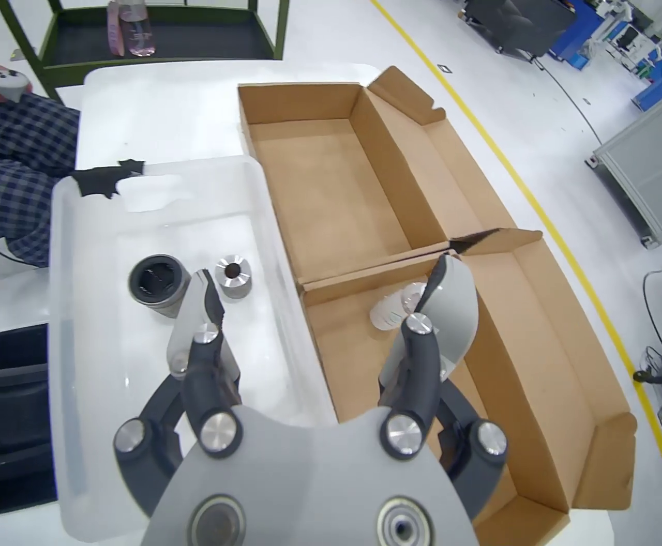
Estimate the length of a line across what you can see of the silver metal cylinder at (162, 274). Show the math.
True size ≈ 5.1 cm
Opposite edges: (147, 306), (172, 256)
Size in the image = √((172 - 147)² + (306 - 256)²) = 56 px
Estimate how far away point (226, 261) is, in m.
0.27
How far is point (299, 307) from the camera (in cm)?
22.1
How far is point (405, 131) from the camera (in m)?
0.44
